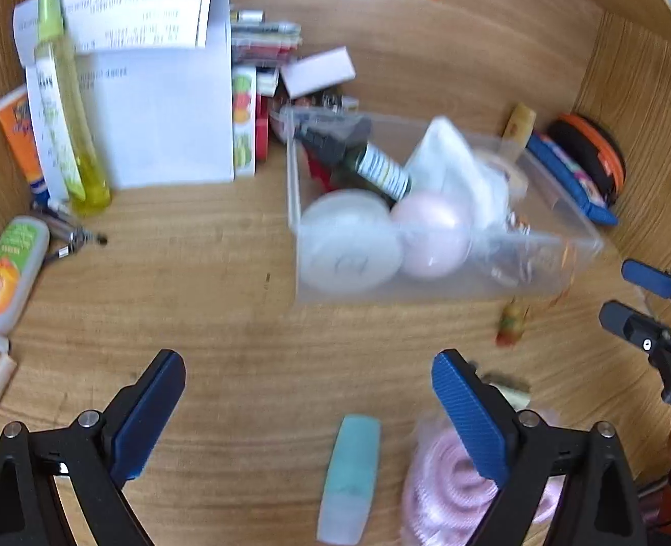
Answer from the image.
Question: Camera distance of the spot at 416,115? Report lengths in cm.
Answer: The spot at 416,115 sits 39.4 cm from the camera.

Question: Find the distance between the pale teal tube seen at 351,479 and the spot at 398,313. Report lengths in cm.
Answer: Between the pale teal tube seen at 351,479 and the spot at 398,313, the distance is 11.9 cm.

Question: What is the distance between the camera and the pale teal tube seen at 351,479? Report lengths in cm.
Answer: The estimated depth of the pale teal tube seen at 351,479 from the camera is 13.0 cm.

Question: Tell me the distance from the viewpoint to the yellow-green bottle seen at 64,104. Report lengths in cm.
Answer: The yellow-green bottle seen at 64,104 lies at roughly 14.9 cm from the camera.

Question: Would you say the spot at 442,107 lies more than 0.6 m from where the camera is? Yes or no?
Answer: no

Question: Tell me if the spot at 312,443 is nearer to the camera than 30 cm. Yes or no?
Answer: yes

